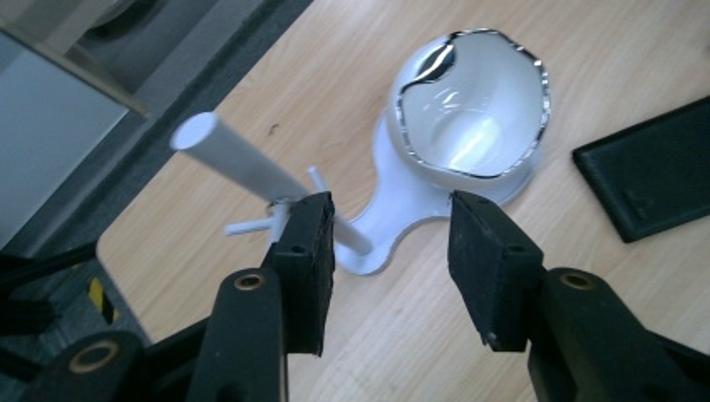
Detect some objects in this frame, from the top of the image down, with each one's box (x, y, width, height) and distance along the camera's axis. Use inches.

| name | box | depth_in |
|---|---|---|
| white mug tree stand | [171, 30, 378, 245] | 14.6 |
| white ceramic cup | [387, 30, 162, 174] | 14.6 |
| black leather wallet | [573, 97, 137, 146] | 12.2 |

